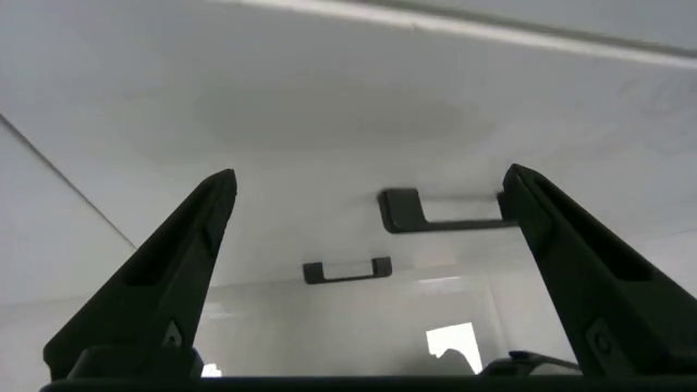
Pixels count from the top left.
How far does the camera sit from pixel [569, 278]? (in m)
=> approximately 0.093 m
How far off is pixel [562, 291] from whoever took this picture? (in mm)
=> approximately 96 mm
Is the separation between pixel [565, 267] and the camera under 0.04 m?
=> nope
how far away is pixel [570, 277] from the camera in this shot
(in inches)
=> approximately 3.7 in
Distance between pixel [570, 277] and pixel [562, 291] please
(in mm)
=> approximately 6 mm
